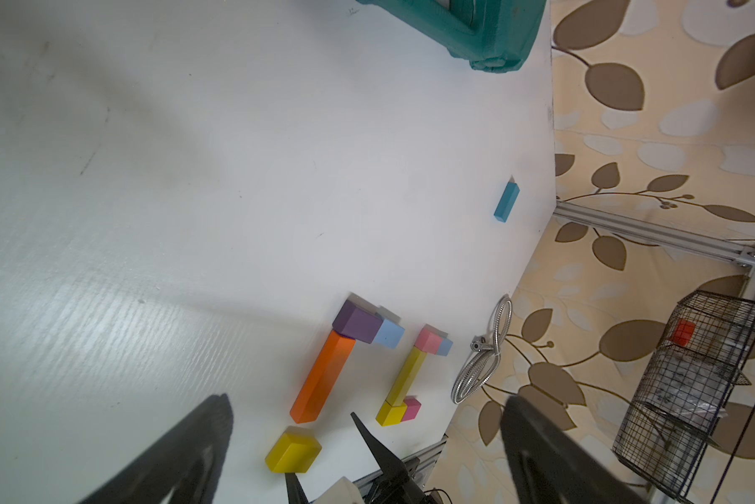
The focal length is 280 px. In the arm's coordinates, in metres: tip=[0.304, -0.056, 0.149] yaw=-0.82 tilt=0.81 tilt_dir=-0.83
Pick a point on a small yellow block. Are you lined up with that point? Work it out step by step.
Small yellow block: at (293, 454)
Going straight down, the gripper lands at: (212, 265)
Error right in the picture ≈ 0.022 m
Error up in the picture ≈ -0.211 m
Picture right, in the arm's axes = (cos(yaw), sin(yaw)) = (cos(-0.82), sin(-0.82)) = (0.682, -0.731)
Picture up, in the arm's axes = (-sin(yaw), cos(yaw)) = (0.731, 0.682)
Move = error right × picture right + error up × picture up = 0.022 × (0.682, -0.731) + (-0.211) × (0.731, 0.682) = (-0.139, -0.160) m
Target = tip + move = (0.304, -0.056) + (-0.139, -0.160) = (0.165, -0.216) m
Distance to move = √((-0.139)² + (-0.160)²) = 0.212 m
Lined up (within 0.02 m)? 0.212 ≥ 0.02, so no
